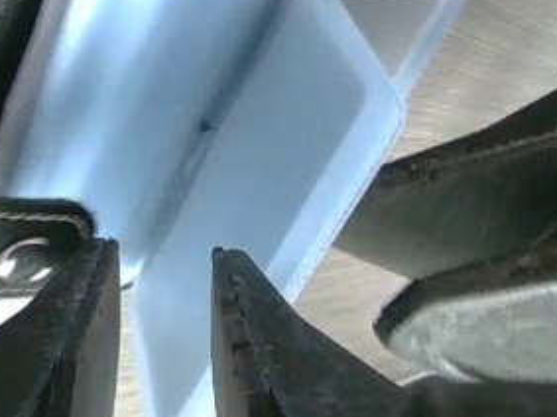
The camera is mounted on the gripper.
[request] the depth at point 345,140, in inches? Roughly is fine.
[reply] 6 inches
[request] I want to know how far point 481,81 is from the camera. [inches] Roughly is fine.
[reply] 12 inches
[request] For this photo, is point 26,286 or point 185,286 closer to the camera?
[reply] Point 26,286
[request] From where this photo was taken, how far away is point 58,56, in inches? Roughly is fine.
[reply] 6 inches
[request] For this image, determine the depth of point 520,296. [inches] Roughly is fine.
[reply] 6 inches
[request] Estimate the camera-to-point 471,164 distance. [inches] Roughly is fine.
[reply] 7 inches
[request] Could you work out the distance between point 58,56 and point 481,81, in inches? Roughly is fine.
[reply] 8 inches
